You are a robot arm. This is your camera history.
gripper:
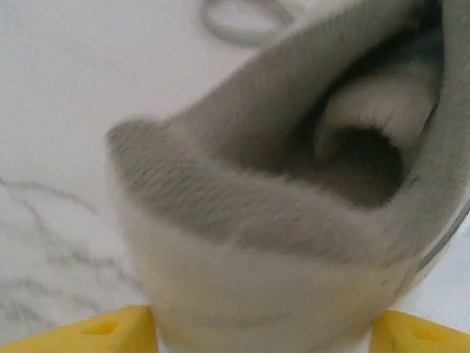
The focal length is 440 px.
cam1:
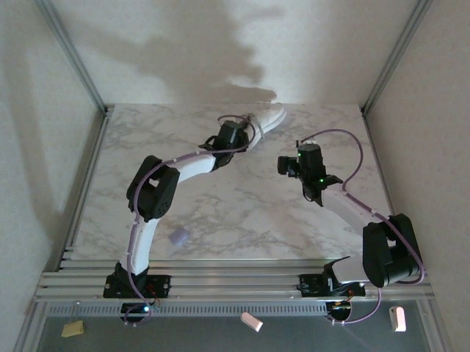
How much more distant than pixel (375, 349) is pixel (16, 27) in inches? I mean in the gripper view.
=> by 4.5 in
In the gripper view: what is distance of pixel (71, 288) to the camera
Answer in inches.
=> Somewhere near 6.4 in.
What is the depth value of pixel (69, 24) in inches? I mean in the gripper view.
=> 8.2 in.
